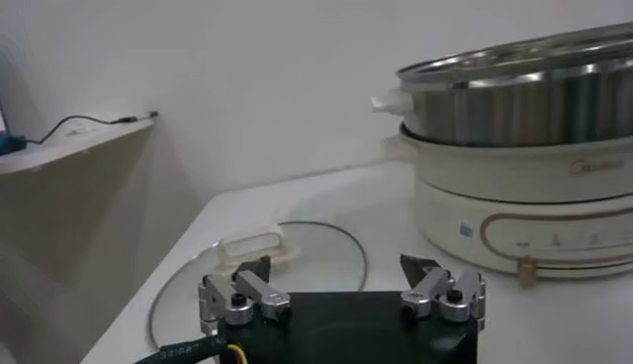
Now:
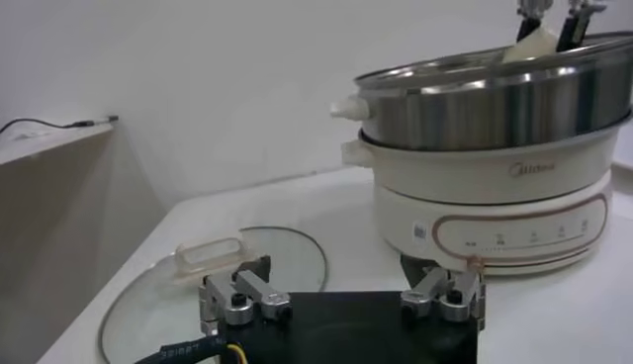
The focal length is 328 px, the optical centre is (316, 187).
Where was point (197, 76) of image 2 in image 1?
[233, 72]
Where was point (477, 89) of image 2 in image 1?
[532, 82]
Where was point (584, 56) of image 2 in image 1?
out of view
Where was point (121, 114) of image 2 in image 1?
[160, 109]
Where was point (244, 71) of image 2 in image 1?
[279, 65]
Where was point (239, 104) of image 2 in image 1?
[274, 98]
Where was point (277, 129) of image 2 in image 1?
[311, 123]
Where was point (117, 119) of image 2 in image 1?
[157, 115]
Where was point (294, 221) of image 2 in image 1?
[330, 215]
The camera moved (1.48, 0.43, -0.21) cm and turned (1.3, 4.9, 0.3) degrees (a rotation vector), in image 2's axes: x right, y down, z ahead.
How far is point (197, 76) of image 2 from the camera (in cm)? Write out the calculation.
In image 1: (233, 72)
Lens distortion: small
Corrected for the turn = (233, 72) rotated by (-1.3, -4.9, -0.3) degrees = (203, 78)
Parallax in x = 203 - 197 = 6 px, too small to triangulate
Depth by eye ≈ 70.7 cm
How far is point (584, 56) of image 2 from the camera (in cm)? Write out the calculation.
In image 1: out of view, so can't triangulate
Depth by eye ≈ 25.6 cm
